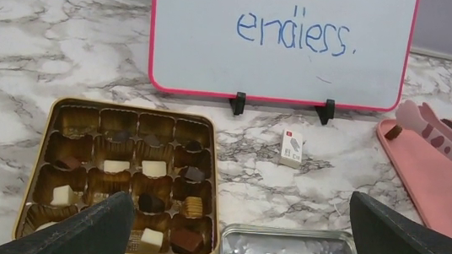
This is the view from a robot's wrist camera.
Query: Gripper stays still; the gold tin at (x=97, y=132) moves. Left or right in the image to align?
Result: right
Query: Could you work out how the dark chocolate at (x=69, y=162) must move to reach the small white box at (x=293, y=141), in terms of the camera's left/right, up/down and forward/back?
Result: right by 252 millimetres, up by 27 millimetres, forward by 146 millimetres
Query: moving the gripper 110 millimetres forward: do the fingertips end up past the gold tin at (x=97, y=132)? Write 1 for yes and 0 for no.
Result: 0
